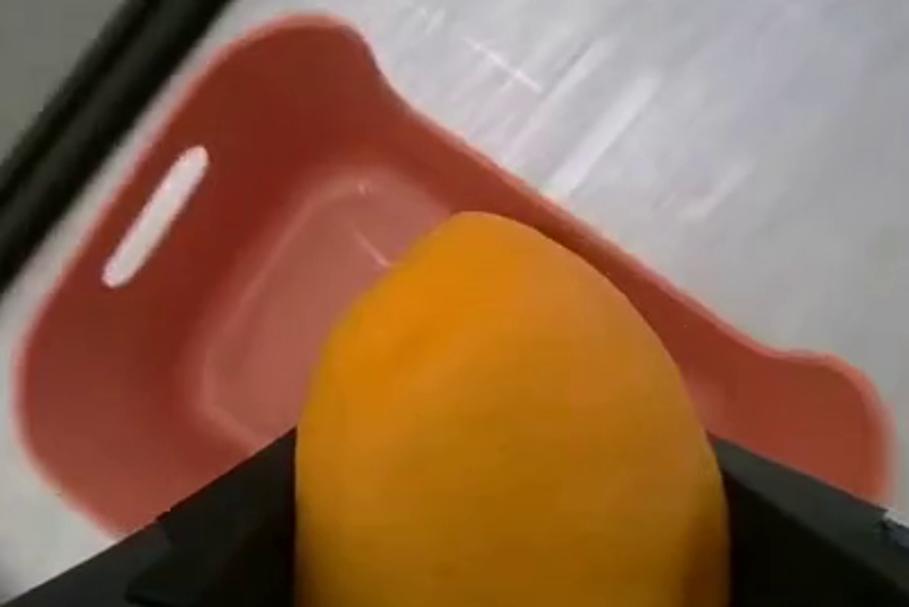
Question: What depth would a depth sensor at the camera report for the yellow-orange lemon at (505, 501)? Round it.
Answer: 0.07m or so.

